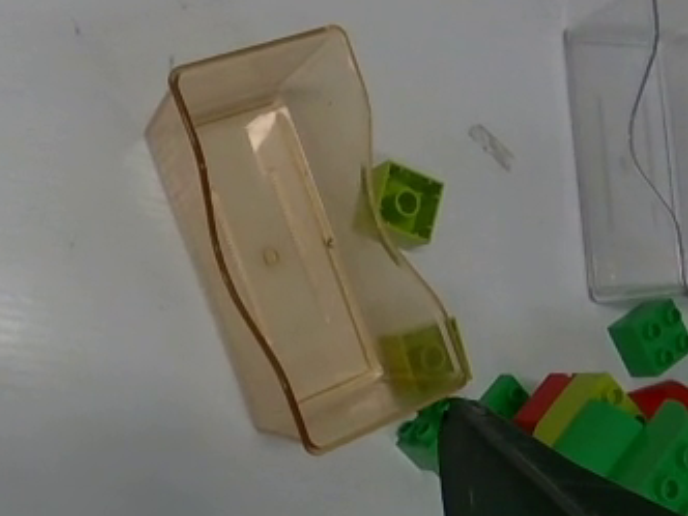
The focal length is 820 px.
Q1. Locate the peach tray with one point.
A1. <266, 237>

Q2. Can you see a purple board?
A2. No.

Q3. In this photo, does the spot at pixel <674, 378> lie less than 100 centimeters from the point the shot was taken from?
A3. Yes.

Q4. what is distance of the spot at pixel <320, 154> to the camera
(Unit: cm) A rough figure will do.
A4. 40

